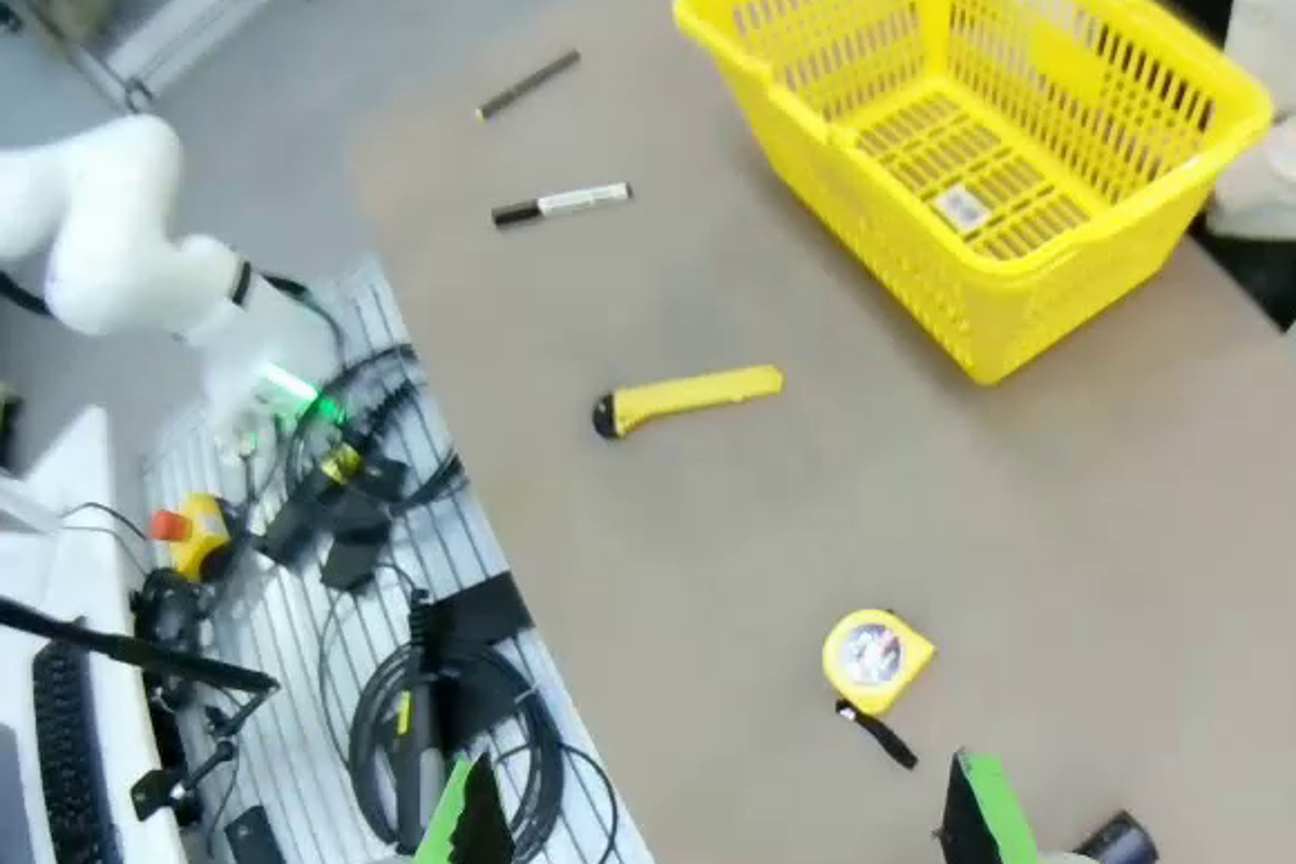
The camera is 518 mm above the work surface.
